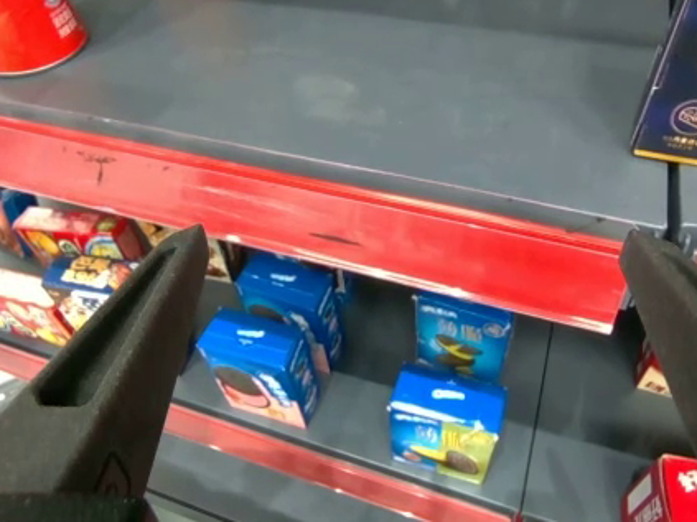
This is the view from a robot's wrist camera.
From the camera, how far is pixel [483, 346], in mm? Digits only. 549
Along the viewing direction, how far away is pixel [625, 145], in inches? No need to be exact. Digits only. 10
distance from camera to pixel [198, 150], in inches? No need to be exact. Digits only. 11
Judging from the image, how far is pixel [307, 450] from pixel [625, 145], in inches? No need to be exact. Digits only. 18
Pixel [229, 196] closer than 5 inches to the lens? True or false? false
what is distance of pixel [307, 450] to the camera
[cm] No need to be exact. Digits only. 59
